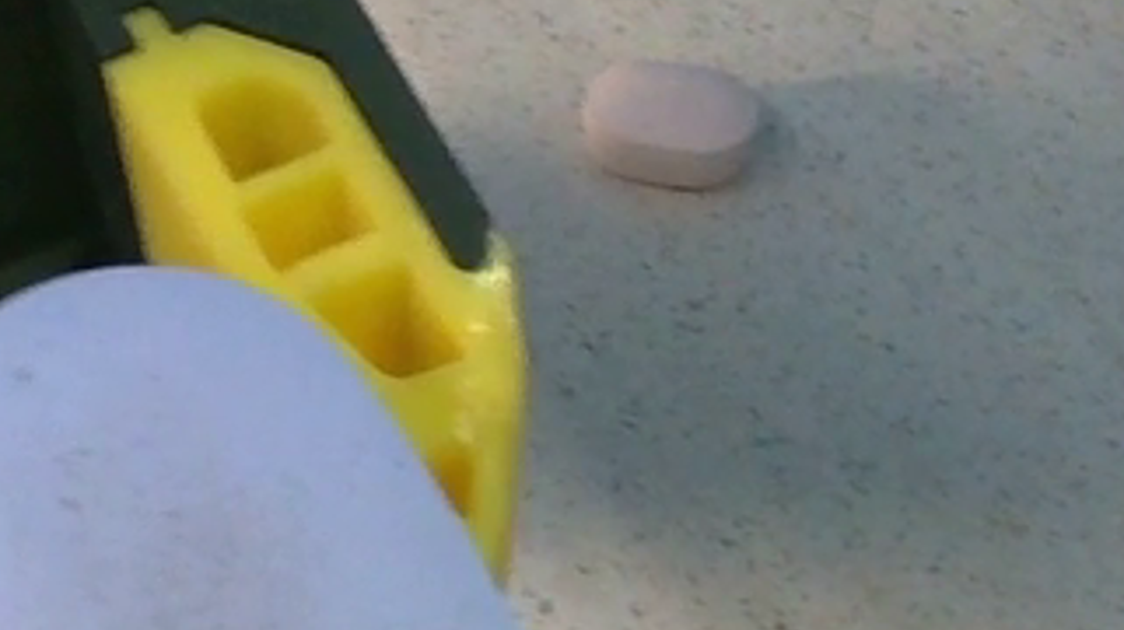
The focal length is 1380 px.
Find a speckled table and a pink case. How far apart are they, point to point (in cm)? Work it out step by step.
Speckled table: at (1115, 180), depth ≈ 47.5 cm
Pink case: at (674, 124), depth ≈ 46.7 cm
Difference across the image ≈ 15.7 cm
Depth difference = 47.5 - 46.7 = 0.8 cm
Straight-line distance = √(difference across the image² + depth difference²) = √(15.7² + 0.8²) = 15.7 cm
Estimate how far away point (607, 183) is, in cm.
48.6
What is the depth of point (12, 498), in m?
0.096
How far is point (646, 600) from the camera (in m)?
0.399
